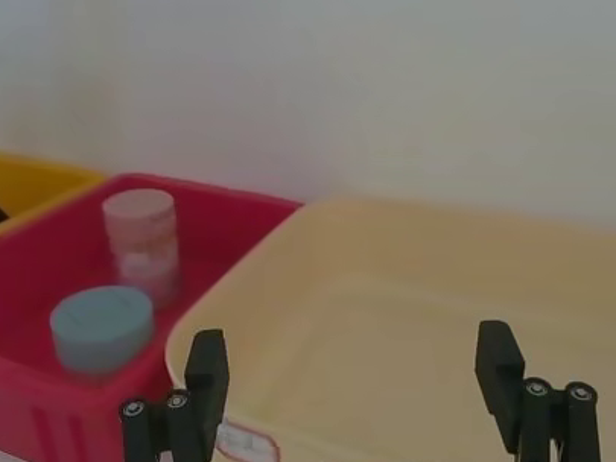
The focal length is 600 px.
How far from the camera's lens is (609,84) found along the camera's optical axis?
0.378 m

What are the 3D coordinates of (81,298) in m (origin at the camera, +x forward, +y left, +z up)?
(0.318, 0.119, -0.035)

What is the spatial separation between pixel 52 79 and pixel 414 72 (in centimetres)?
31.8

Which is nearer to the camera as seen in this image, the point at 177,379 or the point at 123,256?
the point at 177,379

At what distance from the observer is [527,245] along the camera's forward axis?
42.7 centimetres

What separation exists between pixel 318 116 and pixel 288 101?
0.027 meters

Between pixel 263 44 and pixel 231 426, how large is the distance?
0.295m

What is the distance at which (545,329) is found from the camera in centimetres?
42.8

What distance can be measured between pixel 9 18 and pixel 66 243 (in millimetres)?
213

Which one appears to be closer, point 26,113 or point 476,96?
point 476,96

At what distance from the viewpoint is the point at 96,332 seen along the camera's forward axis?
29.7 cm

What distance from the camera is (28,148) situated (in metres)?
0.567

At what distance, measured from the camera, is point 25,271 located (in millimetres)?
429

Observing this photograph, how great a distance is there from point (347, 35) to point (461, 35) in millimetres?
81

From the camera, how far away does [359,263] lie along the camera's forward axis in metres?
0.475

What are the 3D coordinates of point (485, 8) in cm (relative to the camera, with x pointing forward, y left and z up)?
(38.4, -11.7, 14.7)

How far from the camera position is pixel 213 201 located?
1.601 ft

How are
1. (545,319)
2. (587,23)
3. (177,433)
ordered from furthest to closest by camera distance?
1. (545,319)
2. (587,23)
3. (177,433)

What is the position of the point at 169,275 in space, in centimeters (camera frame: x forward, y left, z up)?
(44.5, 10.2, -3.3)

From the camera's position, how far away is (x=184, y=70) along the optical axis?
47.9cm

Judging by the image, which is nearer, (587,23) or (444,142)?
(587,23)

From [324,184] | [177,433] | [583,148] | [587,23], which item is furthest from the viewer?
[324,184]

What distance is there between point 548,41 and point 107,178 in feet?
1.198
